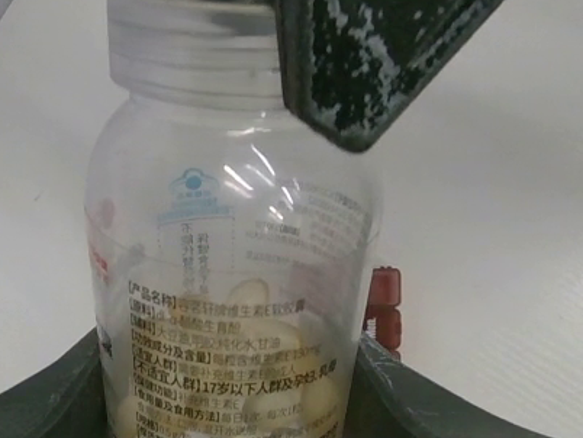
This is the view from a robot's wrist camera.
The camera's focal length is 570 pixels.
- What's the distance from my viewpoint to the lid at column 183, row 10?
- I'd say 7.2 cm.
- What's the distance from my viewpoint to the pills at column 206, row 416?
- I'd say 9.5 cm.
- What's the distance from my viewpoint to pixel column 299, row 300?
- I'd say 9.0 cm.
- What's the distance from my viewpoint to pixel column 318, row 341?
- I'd say 9.6 cm.
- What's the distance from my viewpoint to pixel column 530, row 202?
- I'd say 41.0 cm.
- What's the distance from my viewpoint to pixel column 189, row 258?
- I'd say 8.4 cm.
